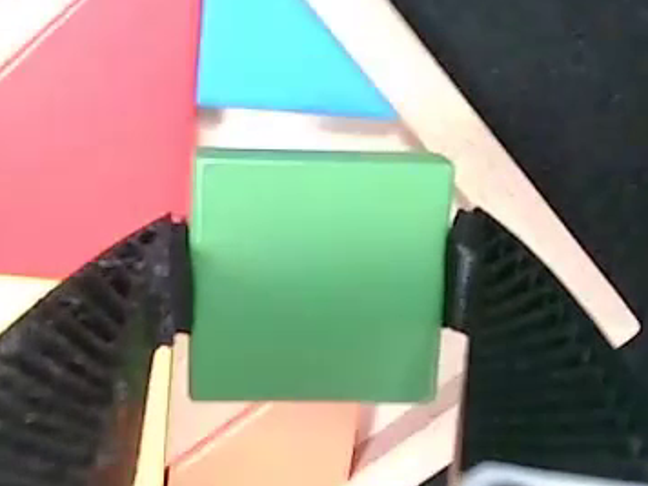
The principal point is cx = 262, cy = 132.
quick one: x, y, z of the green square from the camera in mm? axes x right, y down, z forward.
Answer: (8, 17, 125)
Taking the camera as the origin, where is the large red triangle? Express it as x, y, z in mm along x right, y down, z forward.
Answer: (-35, 4, 148)
